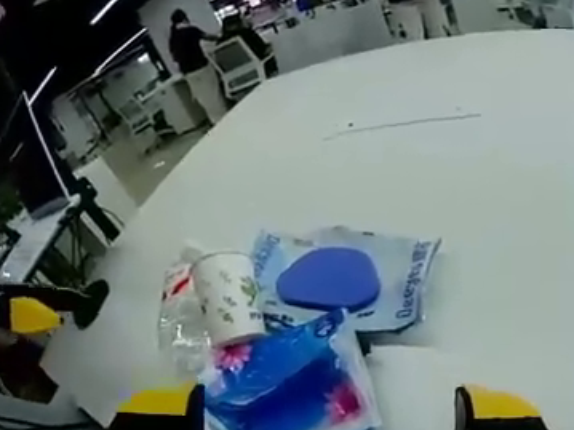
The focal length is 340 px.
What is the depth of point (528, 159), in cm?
36.8
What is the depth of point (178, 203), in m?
0.650
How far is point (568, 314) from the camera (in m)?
0.223
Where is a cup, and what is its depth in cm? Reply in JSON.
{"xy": [226, 288], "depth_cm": 29.4}
